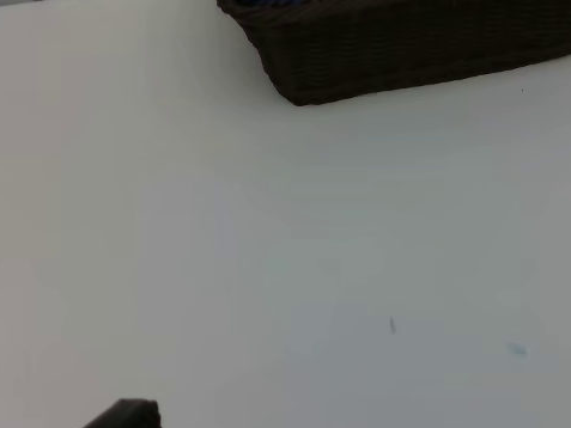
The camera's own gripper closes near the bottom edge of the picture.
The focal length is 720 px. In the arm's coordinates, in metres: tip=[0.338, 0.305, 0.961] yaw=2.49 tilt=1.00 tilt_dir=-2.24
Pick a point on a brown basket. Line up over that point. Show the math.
Brown basket: pixel (509, 12)
Where the gripper would land: below the picture
Gap right in the picture ~ 0.097 m
Gap up in the picture ~ 0.363 m
Picture right, in the arm's axes = (cos(yaw), sin(yaw)) = (cos(2.49), sin(2.49)) = (-0.795, 0.606)
Picture up, in the arm's axes = (-sin(yaw), cos(yaw)) = (-0.606, -0.795)
Move = gap right * picture right + gap up * picture up = 0.097 * (-0.795, 0.606) + 0.363 * (-0.606, -0.795) = (-0.297, -0.230) m
Goal = tip + move = (0.338, 0.305) + (-0.297, -0.230) = (0.041, 0.075) m
Distance to move = sqrt((-0.297)**2 + (-0.230)**2) = 0.376 m
Lined up before moving (within 0.02 m)? 0.376 >= 0.02, so no
